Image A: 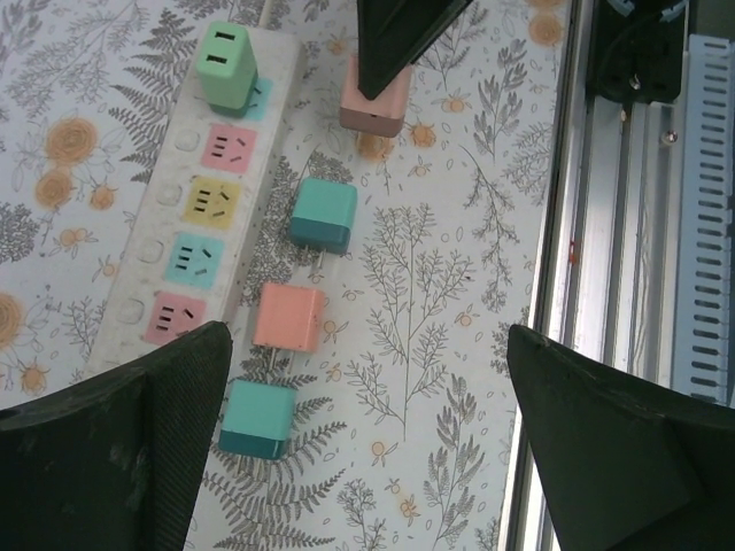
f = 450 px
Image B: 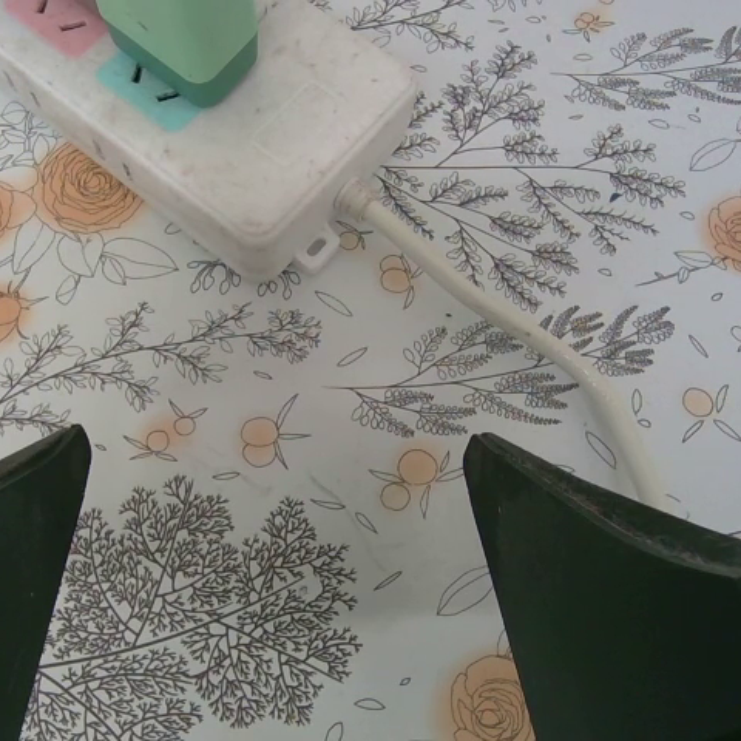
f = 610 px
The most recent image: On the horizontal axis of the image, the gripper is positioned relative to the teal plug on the right.
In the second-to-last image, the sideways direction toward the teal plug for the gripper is left.
